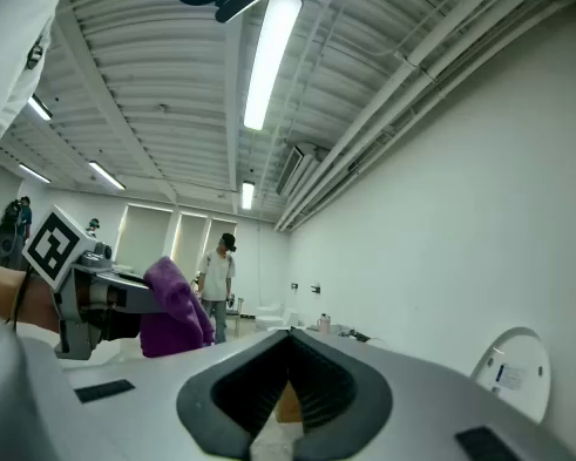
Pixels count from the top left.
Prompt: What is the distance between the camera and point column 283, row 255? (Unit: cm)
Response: 503.4 cm.

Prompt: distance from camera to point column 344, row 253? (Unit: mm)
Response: The depth is 2250 mm.

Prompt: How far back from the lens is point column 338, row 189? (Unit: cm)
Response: Maybe 253.0 cm.

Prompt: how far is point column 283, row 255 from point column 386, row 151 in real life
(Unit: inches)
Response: About 151.9 in apart.

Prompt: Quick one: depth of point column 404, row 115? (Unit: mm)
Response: Maybe 1297 mm.

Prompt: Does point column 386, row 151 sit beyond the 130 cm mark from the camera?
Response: Yes.

